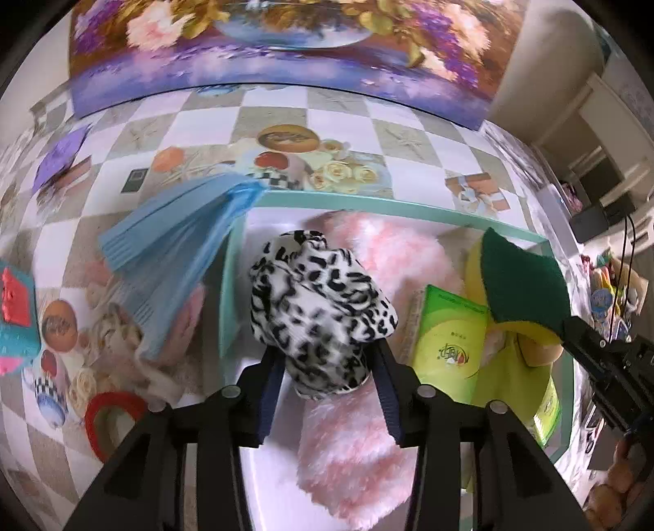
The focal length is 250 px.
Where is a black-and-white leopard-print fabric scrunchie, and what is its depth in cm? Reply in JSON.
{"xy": [316, 305], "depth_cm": 9.5}
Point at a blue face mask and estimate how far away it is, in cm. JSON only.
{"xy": [162, 249], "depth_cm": 8.4}
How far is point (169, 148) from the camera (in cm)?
16.2
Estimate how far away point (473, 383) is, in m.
0.112
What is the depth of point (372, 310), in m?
0.104
